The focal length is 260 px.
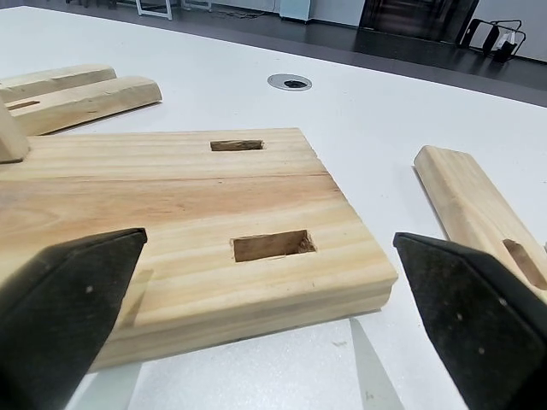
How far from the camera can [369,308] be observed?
0.393ft

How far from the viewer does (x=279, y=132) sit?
0.189 m

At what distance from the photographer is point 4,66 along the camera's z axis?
0.995 ft

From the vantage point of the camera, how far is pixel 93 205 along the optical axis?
4.94 inches

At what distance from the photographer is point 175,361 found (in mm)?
100

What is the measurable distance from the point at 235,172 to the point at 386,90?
0.292m

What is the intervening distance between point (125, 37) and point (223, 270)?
0.501m

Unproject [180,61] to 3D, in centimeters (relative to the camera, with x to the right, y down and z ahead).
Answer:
(-12.4, -21.5, 35.3)

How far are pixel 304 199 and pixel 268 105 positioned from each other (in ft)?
0.599

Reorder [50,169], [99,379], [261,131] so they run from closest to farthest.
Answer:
[99,379], [50,169], [261,131]

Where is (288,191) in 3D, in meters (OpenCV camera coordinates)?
(0.009, -0.016, 0.143)

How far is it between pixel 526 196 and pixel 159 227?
0.261 m

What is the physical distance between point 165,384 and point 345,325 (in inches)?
2.98

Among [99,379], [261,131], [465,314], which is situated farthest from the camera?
[261,131]

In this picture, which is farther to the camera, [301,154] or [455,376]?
[301,154]

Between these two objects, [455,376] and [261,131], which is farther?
[261,131]

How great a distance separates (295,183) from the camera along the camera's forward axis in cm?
15.0

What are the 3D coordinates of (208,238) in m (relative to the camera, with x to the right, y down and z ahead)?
(-0.029, 0.008, 0.115)

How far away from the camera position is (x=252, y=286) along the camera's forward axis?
0.326 ft

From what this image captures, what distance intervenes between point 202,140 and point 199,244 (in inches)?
3.58

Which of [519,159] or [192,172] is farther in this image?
[519,159]

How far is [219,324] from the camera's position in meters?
0.098

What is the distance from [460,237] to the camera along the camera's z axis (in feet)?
0.495
